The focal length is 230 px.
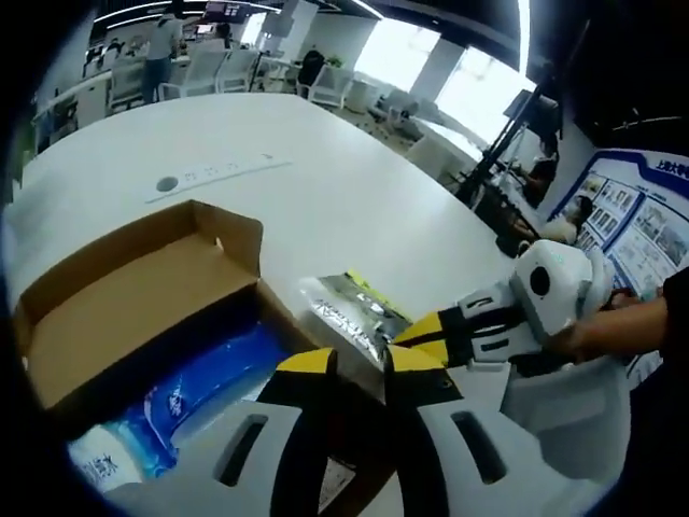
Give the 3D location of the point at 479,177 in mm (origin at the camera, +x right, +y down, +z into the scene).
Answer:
(531, -312, 830)

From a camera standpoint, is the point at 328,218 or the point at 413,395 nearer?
the point at 413,395

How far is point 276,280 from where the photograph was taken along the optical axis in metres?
0.250

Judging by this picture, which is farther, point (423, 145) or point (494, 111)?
point (494, 111)

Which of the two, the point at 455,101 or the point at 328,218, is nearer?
the point at 328,218

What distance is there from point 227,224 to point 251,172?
24.0 cm

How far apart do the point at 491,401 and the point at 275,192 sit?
0.471 meters

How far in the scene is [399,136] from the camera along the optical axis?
378.1 cm

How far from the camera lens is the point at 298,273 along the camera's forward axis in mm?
269

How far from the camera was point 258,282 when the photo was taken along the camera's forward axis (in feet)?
0.469

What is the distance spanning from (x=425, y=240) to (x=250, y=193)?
0.325m

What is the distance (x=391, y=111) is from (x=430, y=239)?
4096 mm

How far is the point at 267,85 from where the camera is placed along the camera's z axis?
2.889 m

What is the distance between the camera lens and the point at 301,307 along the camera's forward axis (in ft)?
0.786

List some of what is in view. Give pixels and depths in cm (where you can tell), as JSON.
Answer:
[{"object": "blue plastic pack", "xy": [194, 382], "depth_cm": 10.6}, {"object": "silver-and-green foil pouch", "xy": [350, 309]}, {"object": "open brown cardboard shoe box", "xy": [139, 290]}, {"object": "round white counter", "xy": [323, 183], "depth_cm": 42.1}]

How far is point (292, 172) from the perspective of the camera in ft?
1.335

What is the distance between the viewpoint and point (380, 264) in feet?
1.100

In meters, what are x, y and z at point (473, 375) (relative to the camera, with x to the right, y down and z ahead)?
(0.169, 0.177, 0.259)
